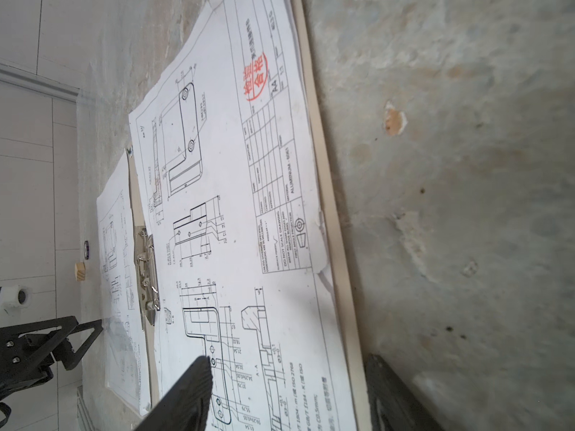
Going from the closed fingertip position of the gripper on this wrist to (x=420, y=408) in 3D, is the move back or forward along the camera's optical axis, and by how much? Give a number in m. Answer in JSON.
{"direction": "back", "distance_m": 0.028}

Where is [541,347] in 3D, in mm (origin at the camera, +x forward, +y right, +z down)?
(64, 70, 34)

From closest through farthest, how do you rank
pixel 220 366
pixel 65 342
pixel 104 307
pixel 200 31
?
1. pixel 220 366
2. pixel 200 31
3. pixel 65 342
4. pixel 104 307

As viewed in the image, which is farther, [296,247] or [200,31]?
[200,31]

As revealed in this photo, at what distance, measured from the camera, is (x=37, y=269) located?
2.011 feet

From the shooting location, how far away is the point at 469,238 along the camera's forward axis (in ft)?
0.250

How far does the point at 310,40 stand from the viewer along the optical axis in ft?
0.401

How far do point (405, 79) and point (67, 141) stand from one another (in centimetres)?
88.4

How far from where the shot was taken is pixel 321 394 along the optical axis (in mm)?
110

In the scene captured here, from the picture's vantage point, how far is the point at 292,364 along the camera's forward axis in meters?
0.123

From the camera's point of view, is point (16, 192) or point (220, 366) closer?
point (220, 366)

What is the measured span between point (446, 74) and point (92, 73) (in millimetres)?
657

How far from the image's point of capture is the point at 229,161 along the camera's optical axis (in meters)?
0.165

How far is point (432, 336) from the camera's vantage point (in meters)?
0.081

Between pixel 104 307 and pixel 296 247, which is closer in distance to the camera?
pixel 296 247

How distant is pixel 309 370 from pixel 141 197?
268 mm

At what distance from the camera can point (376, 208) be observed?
9.7 cm

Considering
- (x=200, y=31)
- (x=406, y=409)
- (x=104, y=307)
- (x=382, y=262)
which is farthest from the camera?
(x=104, y=307)

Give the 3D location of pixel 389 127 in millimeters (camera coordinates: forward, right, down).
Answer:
(95, 39, -31)

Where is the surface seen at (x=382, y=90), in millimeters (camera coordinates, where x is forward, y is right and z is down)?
(97, 37, -45)

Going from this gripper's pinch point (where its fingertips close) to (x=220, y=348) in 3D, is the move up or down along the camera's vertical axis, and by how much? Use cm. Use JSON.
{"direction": "down", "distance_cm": 3.3}

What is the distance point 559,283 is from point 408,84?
0.073 m

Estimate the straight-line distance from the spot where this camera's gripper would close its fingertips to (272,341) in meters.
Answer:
0.044

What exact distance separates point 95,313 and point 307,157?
57.5 cm

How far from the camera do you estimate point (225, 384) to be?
0.531ft

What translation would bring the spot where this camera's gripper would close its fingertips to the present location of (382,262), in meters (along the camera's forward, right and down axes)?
(0.003, 0.038, -0.038)

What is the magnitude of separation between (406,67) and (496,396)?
0.105 m
